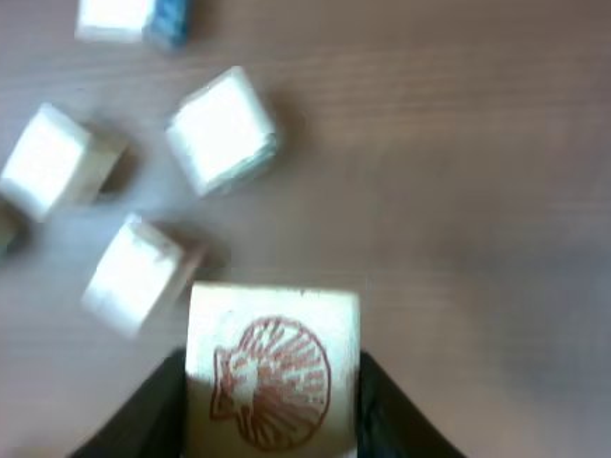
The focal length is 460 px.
> Would pulling the brown drawing at pixel 271,373 toward the red-edged pale cube at pixel 62,158 mean dragging it to the left in the image?
yes
> To move the red-edged pale cube at pixel 62,158 onto the spot of the yellow-marked pale cube at pixel 222,130 by the shortest path, which way does it go in the image, left or right?
right
> If a sonar at the camera pinged, whose echo would come back first, the brown drawing at pixel 271,373 or the yellow-marked pale cube at pixel 222,130?
the brown drawing
> If the photo is cropped starting at the lower edge, would the red-edged pale cube at pixel 62,158 be removed before the brown drawing at pixel 271,373?
no
> Sweeping your gaze down the frame from its upper edge, which would you notice first, the brown drawing at pixel 271,373 or the yellow-marked pale cube at pixel 222,130?
the yellow-marked pale cube
